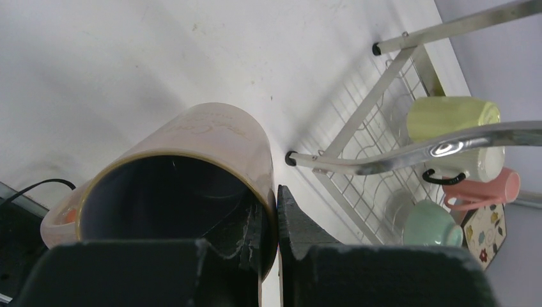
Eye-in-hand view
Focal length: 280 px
nearer the camera? the pale pink cup seen at (x=191, y=147) or the surface at (x=285, y=33)
The closer one is the pale pink cup seen at (x=191, y=147).
Which of the surface at (x=165, y=35) and the surface at (x=114, y=234) is at the greater distance from the camera?
I think the surface at (x=165, y=35).
I'd like the distance from the camera to the surface at (x=9, y=146). In millimeters, please.
Looks like 257 mm.
How far from the surface at (x=165, y=225) is the pale pink cup seen at (x=191, y=147) (millimeters)?
Around 75 mm, point to point.
How far does the surface at (x=474, y=133) lie from the point of view of this shot (millimeters)?
The surface at (x=474, y=133) sits about 236 mm away.
What is the depth value of the surface at (x=165, y=225) (millimeters)?
About 156 mm from the camera.
What's the camera depth reading for the surface at (x=502, y=279) (millimeters)?
I'd say 782 mm.
